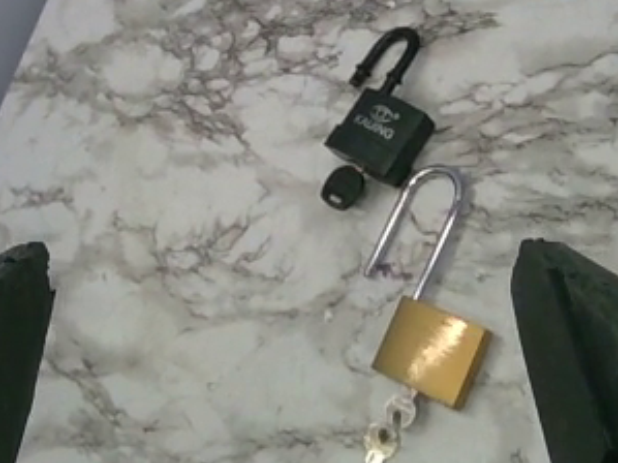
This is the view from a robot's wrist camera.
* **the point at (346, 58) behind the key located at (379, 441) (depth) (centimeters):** 11.4
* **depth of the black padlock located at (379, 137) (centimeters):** 49.3
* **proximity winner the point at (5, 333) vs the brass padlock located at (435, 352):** point at (5, 333)
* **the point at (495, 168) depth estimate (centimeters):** 47.0
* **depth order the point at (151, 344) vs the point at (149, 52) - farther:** point at (149, 52)
